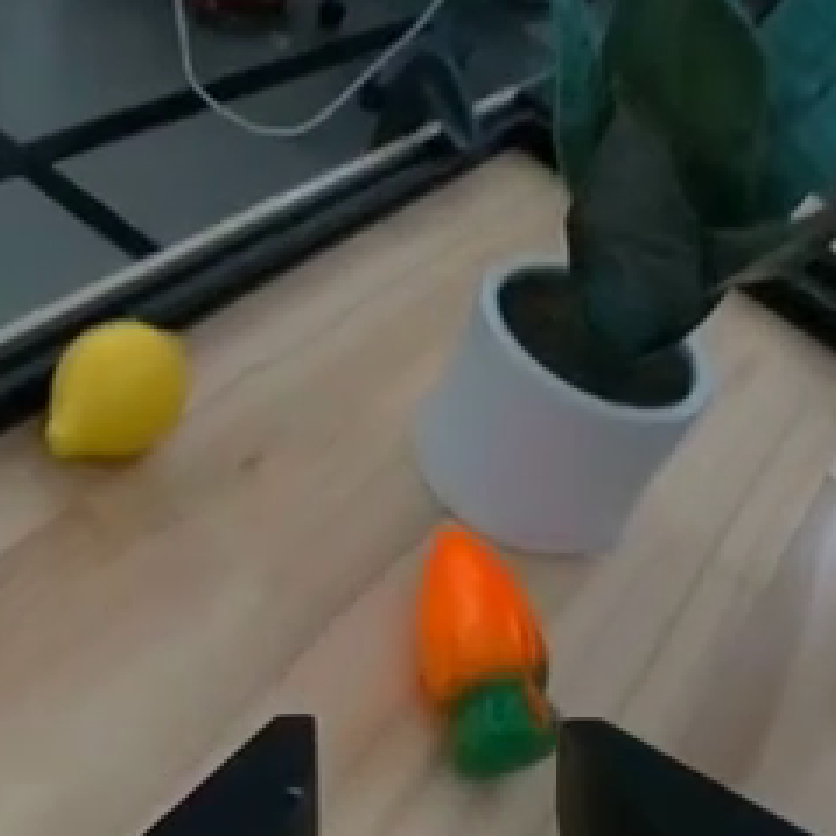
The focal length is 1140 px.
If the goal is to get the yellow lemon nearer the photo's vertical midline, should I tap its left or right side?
Left.
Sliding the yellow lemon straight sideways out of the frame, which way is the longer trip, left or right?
Right.
